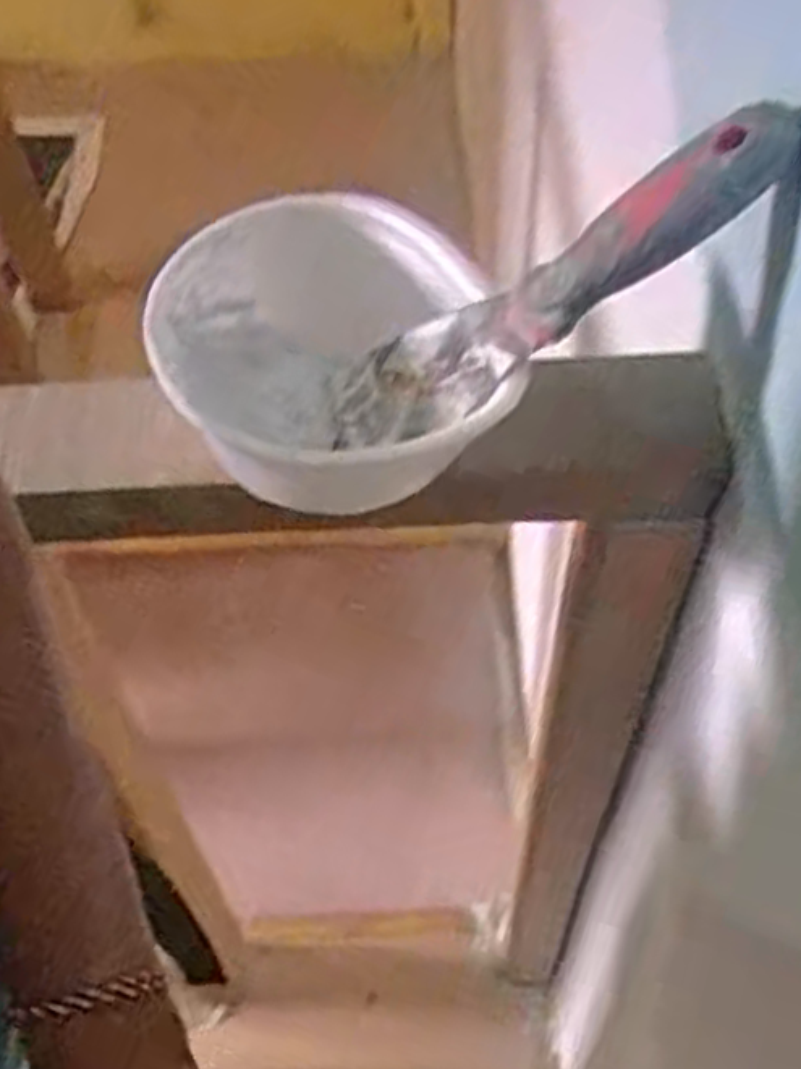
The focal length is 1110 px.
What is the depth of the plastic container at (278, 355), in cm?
43.4
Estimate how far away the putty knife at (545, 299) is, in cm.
39.5
